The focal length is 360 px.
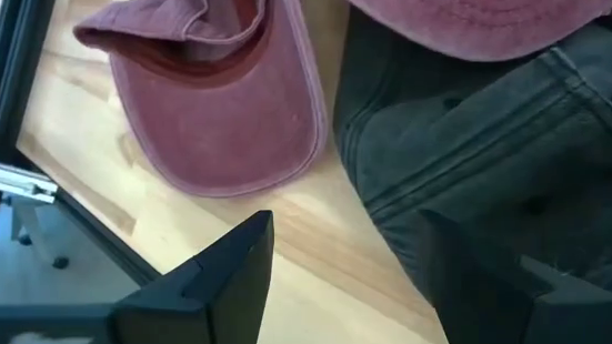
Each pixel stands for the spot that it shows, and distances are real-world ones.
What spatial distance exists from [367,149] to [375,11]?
0.192 ft

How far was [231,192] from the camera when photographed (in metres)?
0.23

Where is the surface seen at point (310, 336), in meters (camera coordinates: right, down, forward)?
(0.003, 0.095, 0.208)

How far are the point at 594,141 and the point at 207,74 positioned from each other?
21.5 centimetres

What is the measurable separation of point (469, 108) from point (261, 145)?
0.406ft

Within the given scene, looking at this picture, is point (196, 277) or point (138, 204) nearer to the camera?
point (196, 277)

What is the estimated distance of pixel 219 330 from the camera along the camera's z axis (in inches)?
2.52

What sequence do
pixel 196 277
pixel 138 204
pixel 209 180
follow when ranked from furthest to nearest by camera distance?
pixel 138 204 > pixel 209 180 > pixel 196 277

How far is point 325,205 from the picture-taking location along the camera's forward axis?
20.8cm

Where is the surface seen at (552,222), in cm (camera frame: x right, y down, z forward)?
(10.3, 2.1, 14.6)

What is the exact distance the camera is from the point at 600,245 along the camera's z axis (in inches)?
5.46

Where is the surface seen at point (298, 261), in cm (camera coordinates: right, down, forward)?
(-0.4, 5.3, 21.5)

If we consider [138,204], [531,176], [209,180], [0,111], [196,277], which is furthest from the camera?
[0,111]

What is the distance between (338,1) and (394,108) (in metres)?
0.08

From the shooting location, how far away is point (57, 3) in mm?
390

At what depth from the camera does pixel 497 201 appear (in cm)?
14.5

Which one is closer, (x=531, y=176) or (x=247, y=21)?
(x=531, y=176)

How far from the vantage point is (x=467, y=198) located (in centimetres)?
14.5

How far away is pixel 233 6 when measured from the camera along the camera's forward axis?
24.2 centimetres

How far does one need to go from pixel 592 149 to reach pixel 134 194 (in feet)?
0.99

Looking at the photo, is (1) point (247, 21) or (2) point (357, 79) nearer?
(2) point (357, 79)

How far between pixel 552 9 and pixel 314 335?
0.19 m

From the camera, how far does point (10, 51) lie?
1.311 feet
